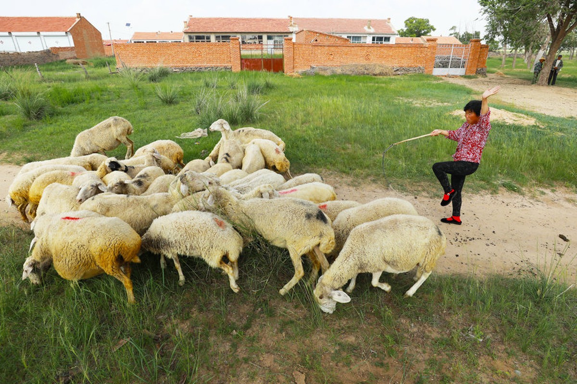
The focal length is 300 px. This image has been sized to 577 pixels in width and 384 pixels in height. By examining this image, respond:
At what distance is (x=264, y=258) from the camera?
368 centimetres

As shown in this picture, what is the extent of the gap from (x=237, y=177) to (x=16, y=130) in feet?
27.8

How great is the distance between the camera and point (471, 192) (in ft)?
19.8

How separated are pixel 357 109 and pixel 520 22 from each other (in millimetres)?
15404

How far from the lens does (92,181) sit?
421 centimetres

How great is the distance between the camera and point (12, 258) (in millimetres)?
3754

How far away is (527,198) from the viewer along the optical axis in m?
5.87

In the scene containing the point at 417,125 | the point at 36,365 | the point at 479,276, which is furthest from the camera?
the point at 417,125

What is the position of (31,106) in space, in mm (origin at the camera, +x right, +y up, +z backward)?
(-8472, 2835, -10016)

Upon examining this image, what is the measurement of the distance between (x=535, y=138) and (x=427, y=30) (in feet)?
197

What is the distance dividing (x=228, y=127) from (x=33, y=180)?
3.54 meters

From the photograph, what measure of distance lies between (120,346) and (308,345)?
1701 millimetres

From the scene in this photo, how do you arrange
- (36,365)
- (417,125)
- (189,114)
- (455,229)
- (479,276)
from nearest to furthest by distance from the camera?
(36,365) → (479,276) → (455,229) → (417,125) → (189,114)

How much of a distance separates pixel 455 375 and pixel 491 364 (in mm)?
370

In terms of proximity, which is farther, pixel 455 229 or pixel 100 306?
pixel 455 229

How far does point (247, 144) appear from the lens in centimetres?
642

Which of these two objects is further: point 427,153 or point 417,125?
point 417,125

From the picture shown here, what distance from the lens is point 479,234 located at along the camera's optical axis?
4.79m

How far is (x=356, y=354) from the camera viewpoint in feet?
9.00

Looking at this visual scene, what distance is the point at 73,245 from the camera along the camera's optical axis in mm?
3119

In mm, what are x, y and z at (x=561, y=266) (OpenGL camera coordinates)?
(3574, -978, -3965)

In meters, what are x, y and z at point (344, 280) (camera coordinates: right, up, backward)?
(0.58, -0.91, -3.12)

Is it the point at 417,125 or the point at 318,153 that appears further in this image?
the point at 417,125
